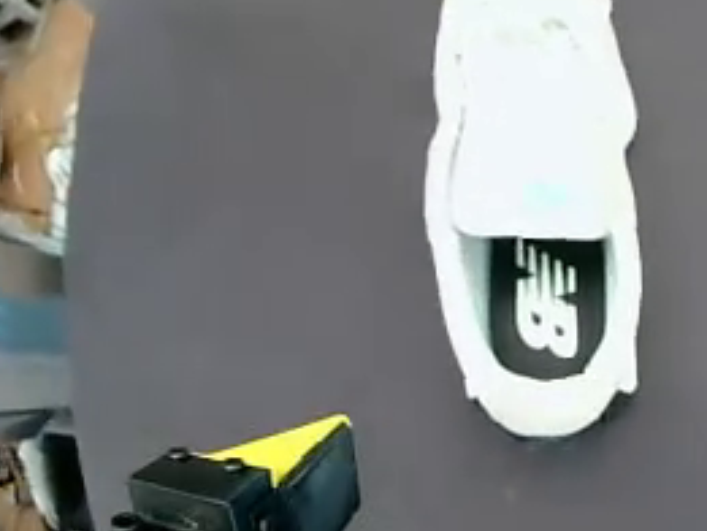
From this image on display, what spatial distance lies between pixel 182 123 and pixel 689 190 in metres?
0.355

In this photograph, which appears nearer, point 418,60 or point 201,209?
point 418,60

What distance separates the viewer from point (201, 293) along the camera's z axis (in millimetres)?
390

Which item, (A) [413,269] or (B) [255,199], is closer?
(A) [413,269]

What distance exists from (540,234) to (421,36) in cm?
19.4

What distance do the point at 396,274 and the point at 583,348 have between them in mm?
122

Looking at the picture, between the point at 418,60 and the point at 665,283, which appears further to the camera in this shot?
the point at 418,60

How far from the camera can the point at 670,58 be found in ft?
0.964

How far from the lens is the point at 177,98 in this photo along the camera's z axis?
1.376ft

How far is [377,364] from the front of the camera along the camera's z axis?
339mm

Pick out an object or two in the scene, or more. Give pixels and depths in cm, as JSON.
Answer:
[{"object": "shoe", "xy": [532, 177], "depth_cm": 22.2}]

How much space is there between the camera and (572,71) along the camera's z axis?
0.226 metres

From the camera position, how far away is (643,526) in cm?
27.4

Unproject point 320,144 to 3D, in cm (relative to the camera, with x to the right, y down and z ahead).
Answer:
(-2.3, -7.7, 36.8)

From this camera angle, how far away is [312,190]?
367mm

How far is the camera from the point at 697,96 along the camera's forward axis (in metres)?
0.286

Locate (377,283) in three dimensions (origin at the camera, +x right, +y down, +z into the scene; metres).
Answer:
(0.015, 0.010, 0.344)

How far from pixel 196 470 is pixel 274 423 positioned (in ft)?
0.912
